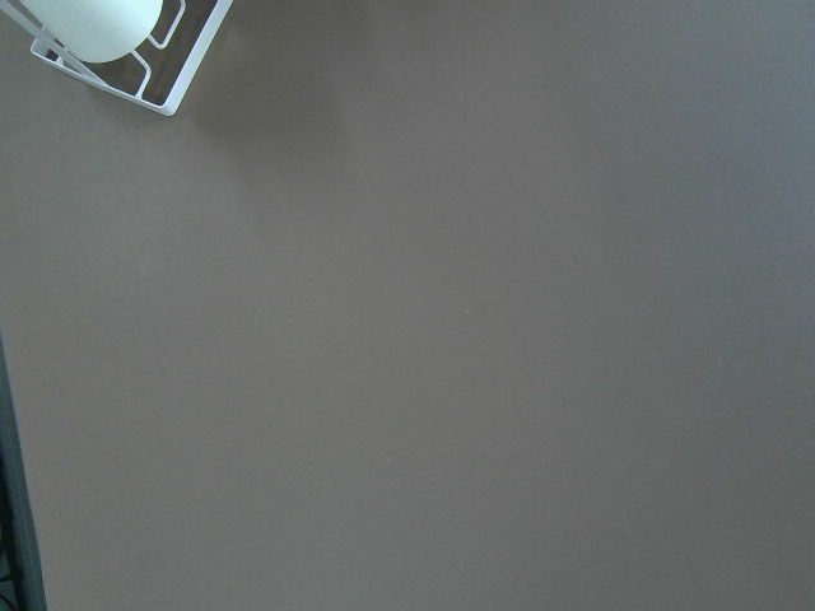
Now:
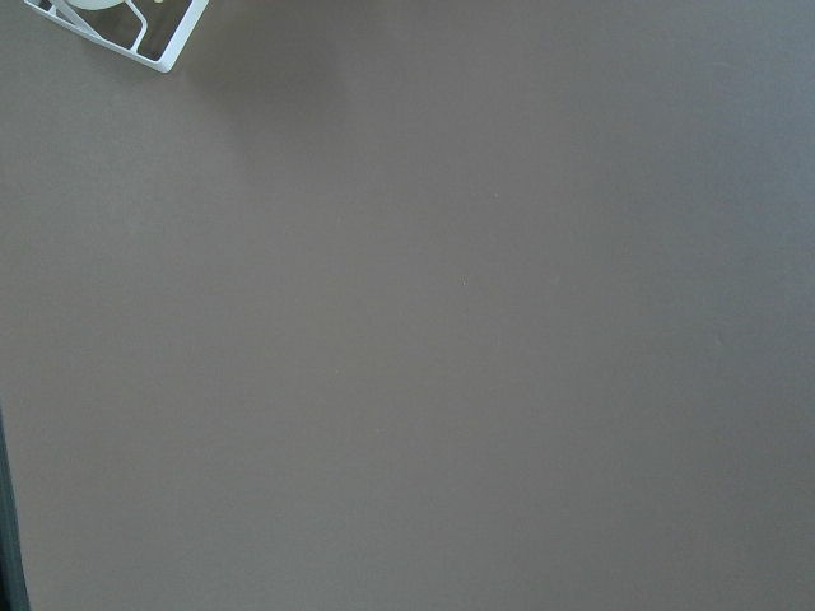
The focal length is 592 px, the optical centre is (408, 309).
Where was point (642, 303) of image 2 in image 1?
[644, 325]
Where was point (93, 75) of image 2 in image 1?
[101, 121]
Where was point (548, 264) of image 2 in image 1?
[548, 289]
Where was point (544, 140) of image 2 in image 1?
[540, 168]
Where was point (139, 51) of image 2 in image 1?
[144, 97]
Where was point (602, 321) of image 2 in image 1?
[605, 344]
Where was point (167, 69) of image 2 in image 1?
[171, 112]
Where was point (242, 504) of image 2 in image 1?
[255, 537]
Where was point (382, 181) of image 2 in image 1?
[383, 214]
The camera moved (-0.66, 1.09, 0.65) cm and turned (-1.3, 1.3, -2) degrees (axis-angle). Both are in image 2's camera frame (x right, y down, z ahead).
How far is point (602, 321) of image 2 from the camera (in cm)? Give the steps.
Match in image 1: (605, 344)
Lens distortion: small
Corrected for the turn = (605, 344) rotated by (1.3, -1.3, 2) degrees = (589, 337)
Shift in y = 337 - 321 = 16 px
Pixels from centre = 337 - 309 = 28 px
Depth = (focal length * move down - pixels from centre * move ahead) / shift = (592 * 1.09 - 28 * 0.65) / 16 = (645.28 - 18.2) / 16 = 627.08 / 16 = 39.2 cm
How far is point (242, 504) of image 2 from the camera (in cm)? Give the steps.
Match in image 1: (255, 537)
Lens distortion: small
Corrected for the turn = (255, 537) rotated by (1.3, -1.3, 2) degrees = (234, 517)
Shift in y = 517 - 504 = 13 px
Pixels from centre = 517 - 309 = 208 px
Depth = (focal length * move down - pixels from centre * move ahead) / shift = (592 * 1.09 - 208 * 0.65) / 13 = (645.28 - 135.2) / 13 = 510.08 / 13 = 39.2 cm
